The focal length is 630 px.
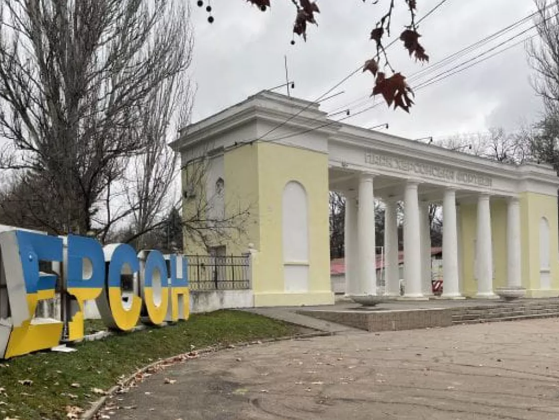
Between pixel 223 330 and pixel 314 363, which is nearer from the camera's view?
pixel 314 363

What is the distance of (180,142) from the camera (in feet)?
64.8

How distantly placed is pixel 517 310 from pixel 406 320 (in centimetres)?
759

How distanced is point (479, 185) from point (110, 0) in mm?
22941

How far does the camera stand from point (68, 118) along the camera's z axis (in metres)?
14.9

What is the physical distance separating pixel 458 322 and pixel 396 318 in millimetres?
3364

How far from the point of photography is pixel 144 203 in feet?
56.9

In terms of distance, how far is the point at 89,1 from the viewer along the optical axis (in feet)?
51.0

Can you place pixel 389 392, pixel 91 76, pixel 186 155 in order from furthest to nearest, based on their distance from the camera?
pixel 186 155, pixel 91 76, pixel 389 392

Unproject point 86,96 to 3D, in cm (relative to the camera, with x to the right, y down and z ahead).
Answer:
(-477, -281, 1526)

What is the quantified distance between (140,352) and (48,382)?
387cm

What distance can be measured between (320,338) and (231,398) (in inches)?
328

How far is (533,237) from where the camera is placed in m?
35.3

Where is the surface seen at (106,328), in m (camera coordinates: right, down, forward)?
(-3.63, 2.48, 12.98)

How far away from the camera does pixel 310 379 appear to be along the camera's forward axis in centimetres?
935

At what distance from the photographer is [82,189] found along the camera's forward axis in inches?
596

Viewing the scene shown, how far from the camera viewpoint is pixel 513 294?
27.0 meters

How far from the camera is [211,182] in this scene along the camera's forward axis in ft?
80.8

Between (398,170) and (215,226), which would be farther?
(398,170)

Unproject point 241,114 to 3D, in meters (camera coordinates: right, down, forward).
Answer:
(-1.35, -3.40, 22.26)

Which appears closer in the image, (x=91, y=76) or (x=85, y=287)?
(x=85, y=287)

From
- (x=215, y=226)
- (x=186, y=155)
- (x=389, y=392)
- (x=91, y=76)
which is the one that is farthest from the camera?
(x=186, y=155)

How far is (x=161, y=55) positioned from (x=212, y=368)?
9.65 m
